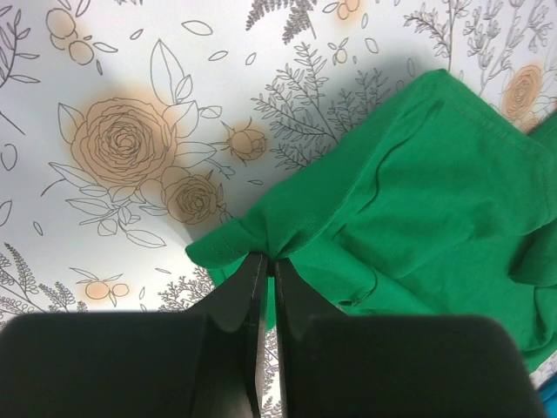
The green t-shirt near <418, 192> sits 223 mm from the camera.
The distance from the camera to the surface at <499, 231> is 252 mm.
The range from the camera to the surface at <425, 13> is 180 mm.
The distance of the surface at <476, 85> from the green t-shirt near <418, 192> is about 79 mm.
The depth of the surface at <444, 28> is 189 mm.
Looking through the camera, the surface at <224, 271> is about 187 mm away.
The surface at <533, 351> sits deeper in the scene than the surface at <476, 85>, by 255 mm.
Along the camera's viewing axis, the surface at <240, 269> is 111 mm out.
